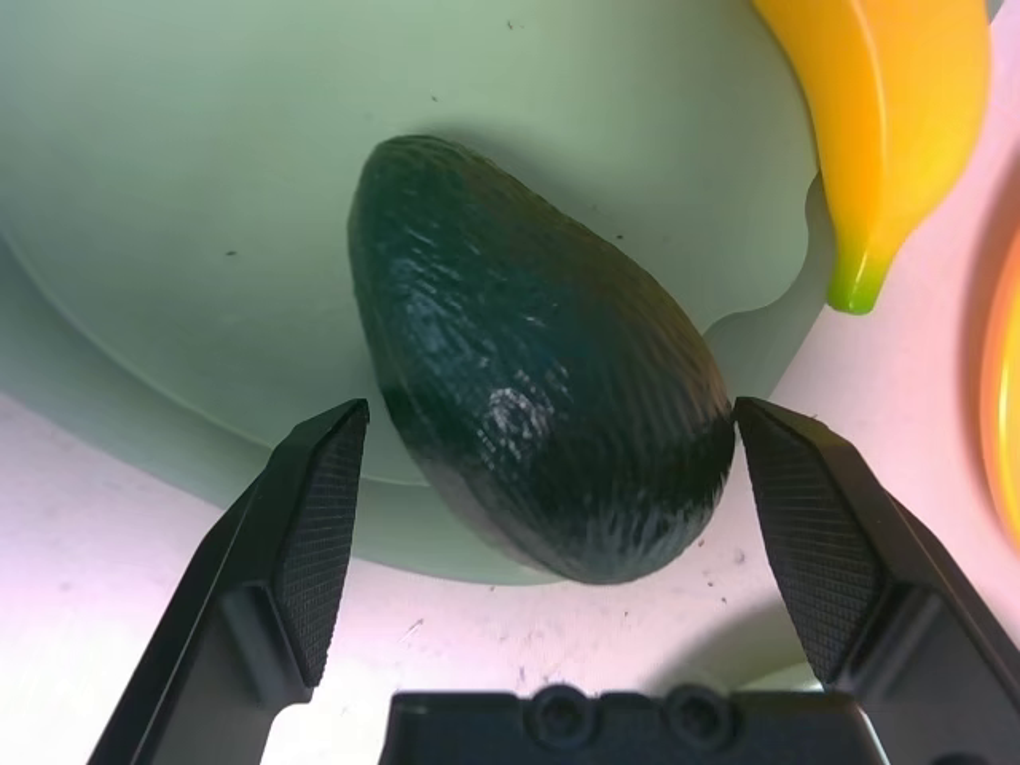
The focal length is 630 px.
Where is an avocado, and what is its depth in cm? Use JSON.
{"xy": [534, 423], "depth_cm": 9.9}
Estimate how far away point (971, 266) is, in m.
0.166
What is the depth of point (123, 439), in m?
0.141
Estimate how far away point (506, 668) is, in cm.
16.9
